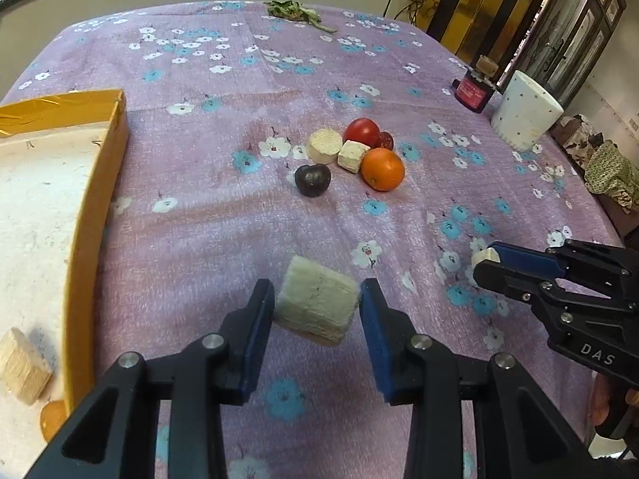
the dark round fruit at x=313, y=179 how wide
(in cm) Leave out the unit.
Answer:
2.5
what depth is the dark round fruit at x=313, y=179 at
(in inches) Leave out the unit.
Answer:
8.1
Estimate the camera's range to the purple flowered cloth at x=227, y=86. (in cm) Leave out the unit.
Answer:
27.9
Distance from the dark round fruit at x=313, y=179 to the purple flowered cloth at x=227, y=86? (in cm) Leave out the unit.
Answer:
16.3
